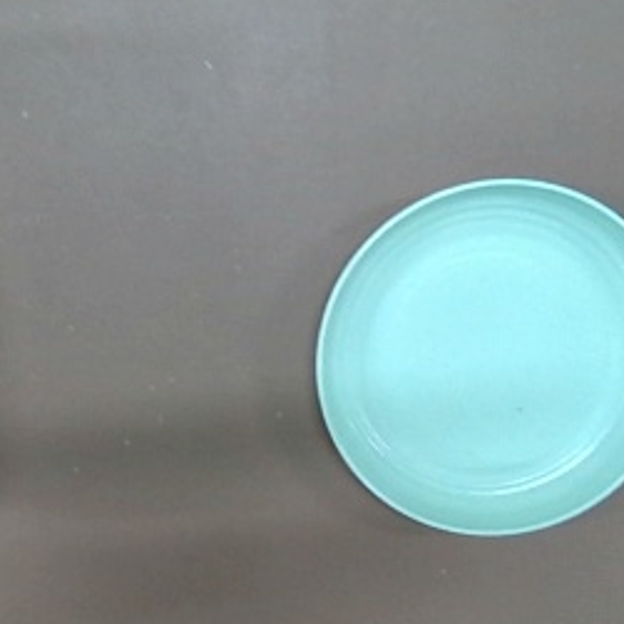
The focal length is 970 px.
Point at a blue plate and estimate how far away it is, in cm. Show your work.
Position in the image: (500, 331)
Edges: (499, 182), (499, 533)
Apparent size = 533 − 182 = 351 px
True size ≈ 19.8 cm
Distance from the camera = focal length × true size / apparent size = 970 × 19.8 / 351 = 54.7 cm
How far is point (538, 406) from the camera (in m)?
0.550
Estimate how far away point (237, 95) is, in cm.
53.0
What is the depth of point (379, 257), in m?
0.532
